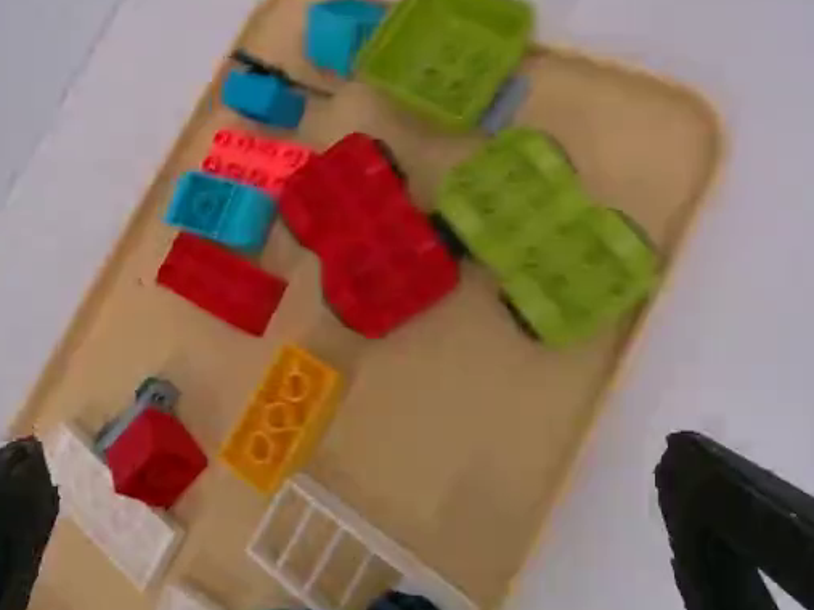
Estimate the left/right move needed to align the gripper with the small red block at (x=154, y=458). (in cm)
left: 9.6 centimetres
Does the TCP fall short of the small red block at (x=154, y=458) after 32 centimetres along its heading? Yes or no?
no
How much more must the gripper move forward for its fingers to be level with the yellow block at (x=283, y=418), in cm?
15.9 centimetres
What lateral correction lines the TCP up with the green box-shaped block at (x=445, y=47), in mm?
right: 44 millimetres
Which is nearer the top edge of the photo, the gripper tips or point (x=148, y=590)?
the gripper tips
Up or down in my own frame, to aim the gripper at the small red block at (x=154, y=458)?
down
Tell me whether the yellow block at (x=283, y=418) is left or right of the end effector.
left
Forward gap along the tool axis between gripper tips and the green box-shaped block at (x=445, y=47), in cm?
24.4 centimetres
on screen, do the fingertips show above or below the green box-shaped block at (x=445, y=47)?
below
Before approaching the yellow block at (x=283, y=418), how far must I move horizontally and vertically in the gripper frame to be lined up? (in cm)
left: 3.4 centimetres, down: 13.2 centimetres
